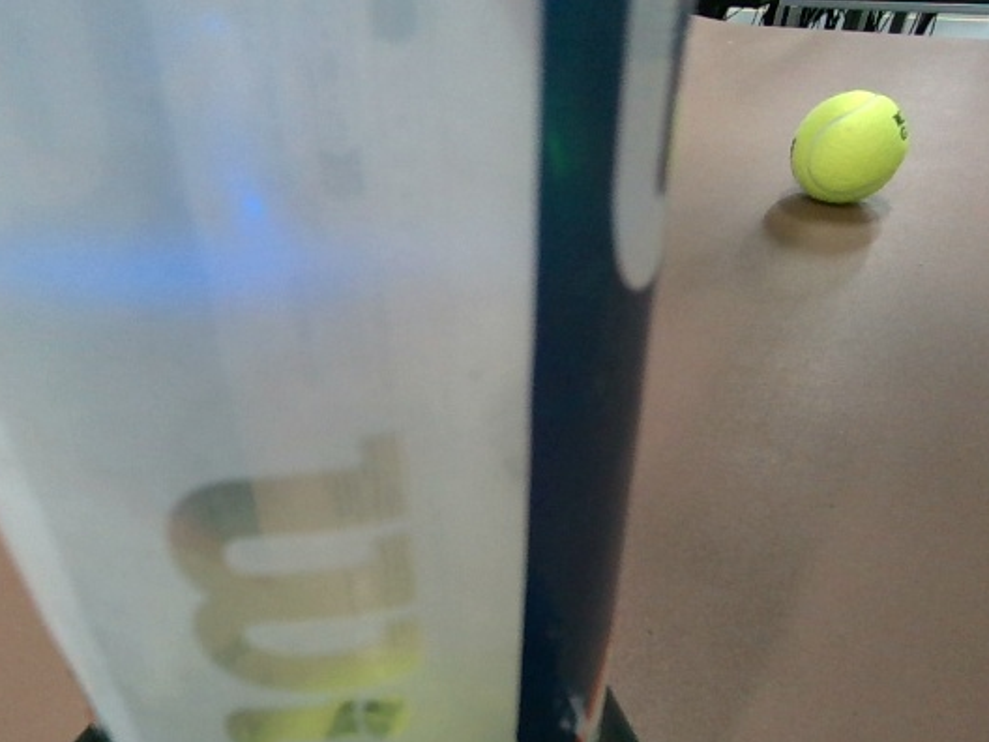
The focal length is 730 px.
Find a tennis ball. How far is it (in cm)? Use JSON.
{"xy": [853, 137], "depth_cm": 44.7}
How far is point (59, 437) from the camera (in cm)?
7.0
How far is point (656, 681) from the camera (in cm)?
21.6
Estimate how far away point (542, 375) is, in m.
0.075
